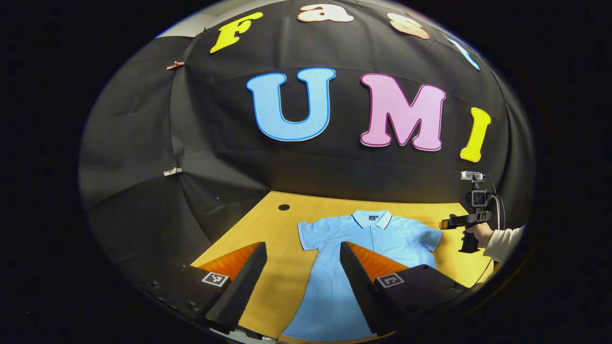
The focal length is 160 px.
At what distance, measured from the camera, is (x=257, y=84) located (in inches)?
18.13

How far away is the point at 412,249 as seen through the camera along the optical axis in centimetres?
37.1

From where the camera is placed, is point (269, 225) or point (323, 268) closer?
point (323, 268)

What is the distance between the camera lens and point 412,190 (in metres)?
0.596

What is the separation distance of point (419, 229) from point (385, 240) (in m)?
0.183

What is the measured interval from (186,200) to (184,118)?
468 mm

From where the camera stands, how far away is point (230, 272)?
0.267ft

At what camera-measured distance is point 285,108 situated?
0.501m

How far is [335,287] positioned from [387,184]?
1.651ft

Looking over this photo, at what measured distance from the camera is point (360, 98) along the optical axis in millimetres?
440

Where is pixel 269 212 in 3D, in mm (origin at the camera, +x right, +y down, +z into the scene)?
(-170, 182, 639)

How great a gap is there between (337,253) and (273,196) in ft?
1.567

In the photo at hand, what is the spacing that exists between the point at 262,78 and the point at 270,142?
0.988 ft

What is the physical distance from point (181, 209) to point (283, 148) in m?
0.629

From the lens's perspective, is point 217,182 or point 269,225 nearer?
point 269,225

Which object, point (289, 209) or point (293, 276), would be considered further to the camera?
point (289, 209)

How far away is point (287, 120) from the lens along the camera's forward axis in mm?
524

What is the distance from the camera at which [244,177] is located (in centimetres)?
74.2

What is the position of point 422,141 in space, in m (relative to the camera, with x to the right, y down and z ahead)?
(0.436, -0.147, 0.463)

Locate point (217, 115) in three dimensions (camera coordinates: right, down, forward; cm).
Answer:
(-41.0, -30.5, 55.7)

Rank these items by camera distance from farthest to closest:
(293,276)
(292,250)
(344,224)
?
(344,224) → (292,250) → (293,276)

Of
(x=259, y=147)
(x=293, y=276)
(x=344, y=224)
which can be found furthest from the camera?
(x=259, y=147)

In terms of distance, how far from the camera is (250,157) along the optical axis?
66.5cm
